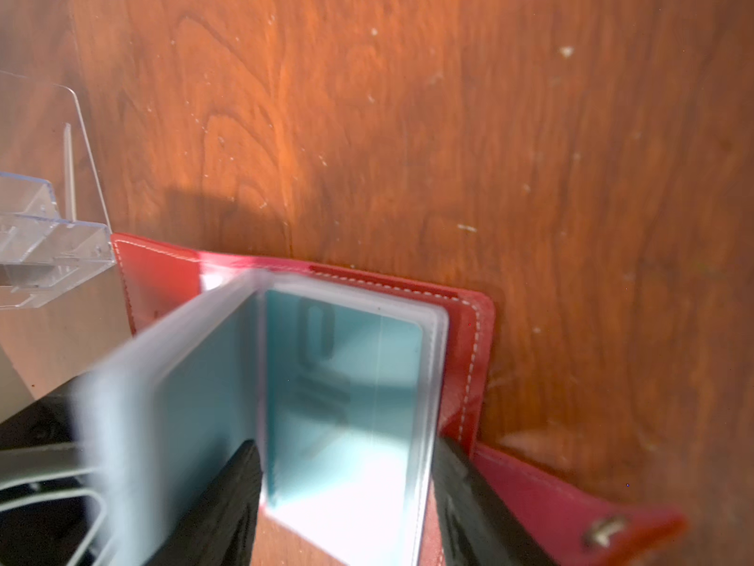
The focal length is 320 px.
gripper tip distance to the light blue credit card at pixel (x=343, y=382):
0.02 m
